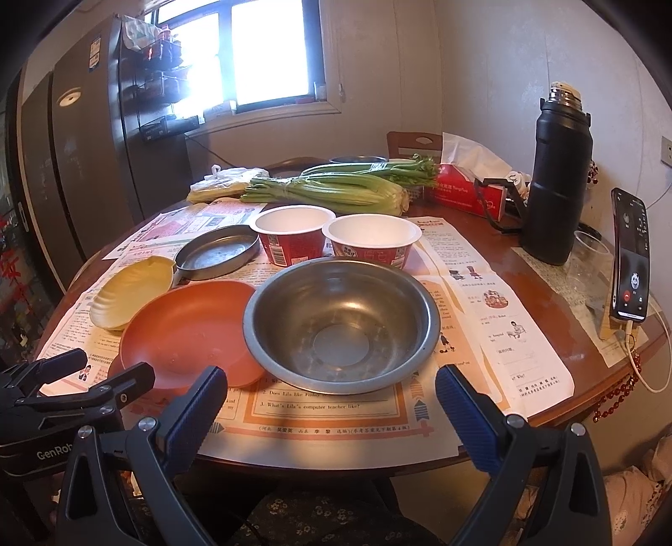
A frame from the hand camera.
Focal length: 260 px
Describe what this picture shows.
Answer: A table covered with printed paper sheets holds bowls, plates, paper cups, green stalky vegetables, a black thermos and a propped-up phone, with gripper jaws in the foreground.
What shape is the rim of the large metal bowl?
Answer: Round
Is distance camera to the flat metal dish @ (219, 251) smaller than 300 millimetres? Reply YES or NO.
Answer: NO
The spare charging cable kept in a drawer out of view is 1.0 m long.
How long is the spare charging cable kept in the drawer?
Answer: The spare charging cable is 1.0 m long.
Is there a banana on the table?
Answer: No, there is no banana on the table.
